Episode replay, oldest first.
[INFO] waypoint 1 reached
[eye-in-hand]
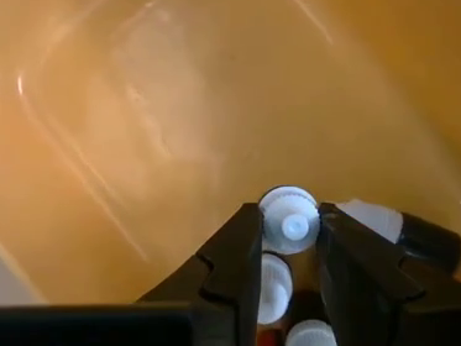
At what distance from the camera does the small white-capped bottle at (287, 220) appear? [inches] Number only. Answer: 4.1
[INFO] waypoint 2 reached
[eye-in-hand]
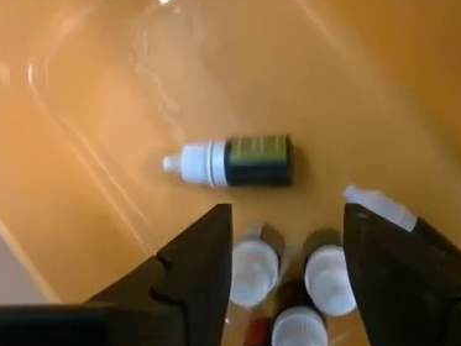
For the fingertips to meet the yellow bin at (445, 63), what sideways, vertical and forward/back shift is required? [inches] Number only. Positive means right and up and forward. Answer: [+1.7, +1.5, +0.8]
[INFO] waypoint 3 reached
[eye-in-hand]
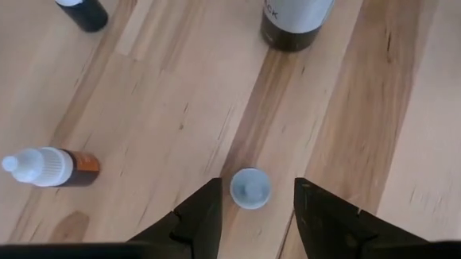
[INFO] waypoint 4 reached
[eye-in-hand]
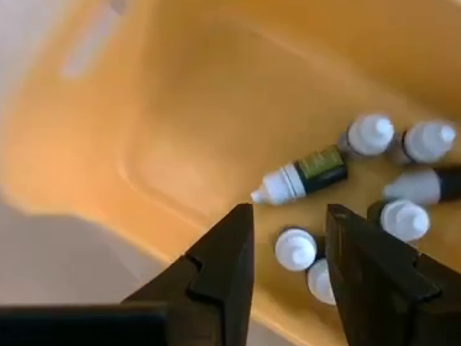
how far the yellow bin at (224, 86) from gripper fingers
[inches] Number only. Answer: 4.8
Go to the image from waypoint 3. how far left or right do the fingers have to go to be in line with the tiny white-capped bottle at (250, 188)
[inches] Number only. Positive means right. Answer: -0.2
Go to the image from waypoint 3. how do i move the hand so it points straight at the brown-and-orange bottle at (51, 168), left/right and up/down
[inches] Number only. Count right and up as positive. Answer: [-3.6, +0.2]
